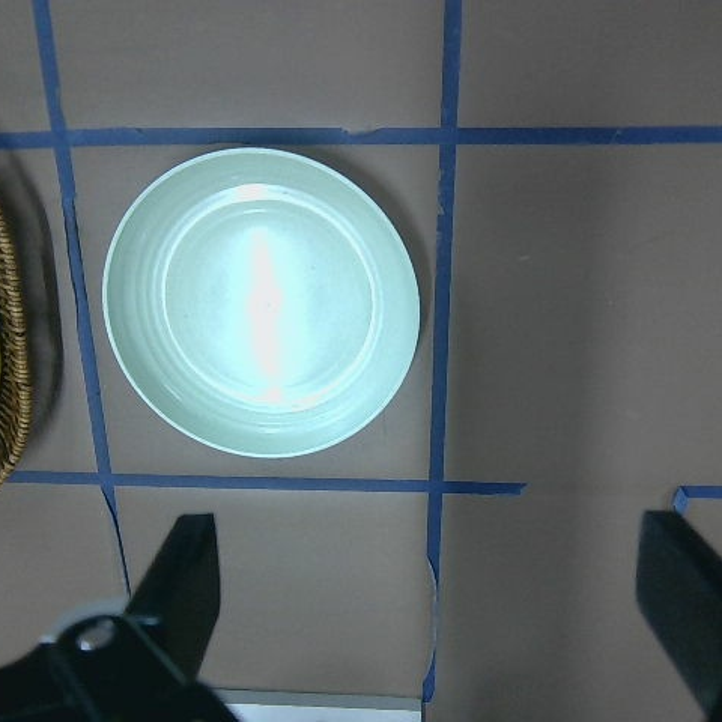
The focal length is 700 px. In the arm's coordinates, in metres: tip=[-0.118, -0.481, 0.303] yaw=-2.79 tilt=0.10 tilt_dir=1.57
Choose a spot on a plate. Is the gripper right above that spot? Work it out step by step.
Plate: pixel (262, 315)
Spot straight below the gripper: (420, 277)
Offset right in the picture ≈ -0.102 m
Offset up in the picture ≈ -0.022 m
Picture right, in the arm's axes = (cos(yaw), sin(yaw)) = (cos(-2.79), sin(-2.79)) = (-0.939, -0.344)
Picture up, in the arm's axes = (-sin(yaw), cos(yaw)) = (0.344, -0.939)
Move = offset right × picture right + offset up × picture up = -0.102 × (-0.939, -0.344) + (-0.022) × (0.344, -0.939) = (0.088, 0.056) m
New position = tip + move = (-0.118, -0.481) + (0.088, 0.056) = (-0.030, -0.425) m
Distance to move = √(0.088² + 0.056²) = 0.104 m
Lined up (within 0.02 m)? 0.104 ≥ 0.02, so no
